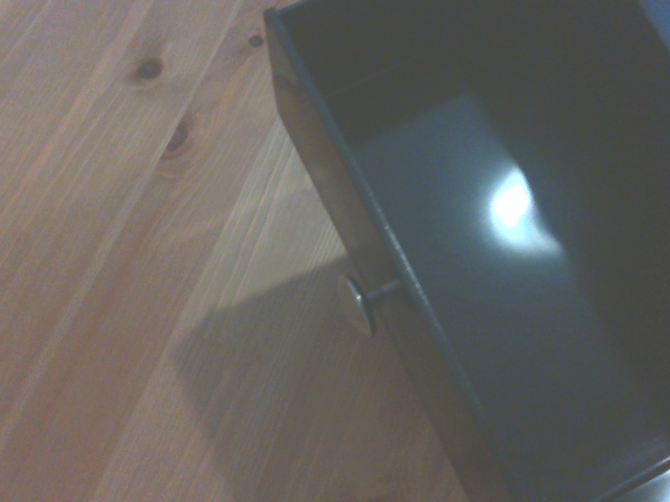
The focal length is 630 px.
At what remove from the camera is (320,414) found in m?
0.292

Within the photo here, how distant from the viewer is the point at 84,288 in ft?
1.018

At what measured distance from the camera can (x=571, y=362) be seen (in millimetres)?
237

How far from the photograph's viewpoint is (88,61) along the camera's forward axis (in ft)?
1.154

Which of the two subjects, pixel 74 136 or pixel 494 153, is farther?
pixel 74 136

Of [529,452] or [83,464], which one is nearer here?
[529,452]

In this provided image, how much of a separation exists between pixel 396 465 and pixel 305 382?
5.5 centimetres

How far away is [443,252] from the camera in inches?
9.68

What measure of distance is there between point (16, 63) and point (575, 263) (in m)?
0.307

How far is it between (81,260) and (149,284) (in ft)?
0.119

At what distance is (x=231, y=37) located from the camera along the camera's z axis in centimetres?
35.8

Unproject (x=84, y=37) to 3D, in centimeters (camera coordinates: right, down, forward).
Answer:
(-13.8, -12.4, 35.7)

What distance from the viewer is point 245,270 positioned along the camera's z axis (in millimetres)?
315

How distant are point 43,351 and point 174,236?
8.1 cm

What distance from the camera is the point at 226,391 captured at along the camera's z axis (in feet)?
0.969

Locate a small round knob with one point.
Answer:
[361,303]

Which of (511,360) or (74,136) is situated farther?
(74,136)

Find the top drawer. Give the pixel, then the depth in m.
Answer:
[492,241], 0.246 m

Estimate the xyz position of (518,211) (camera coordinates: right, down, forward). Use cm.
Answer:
(7.3, -1.8, 24.8)
